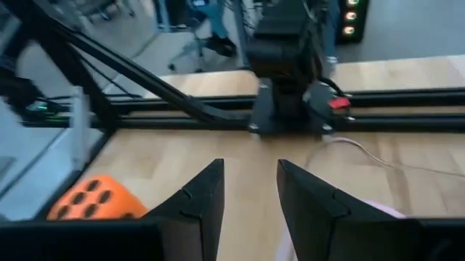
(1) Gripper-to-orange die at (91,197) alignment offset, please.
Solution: Left by 6.6 inches, then down by 4.2 inches
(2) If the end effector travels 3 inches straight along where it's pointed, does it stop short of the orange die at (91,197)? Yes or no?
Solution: Yes
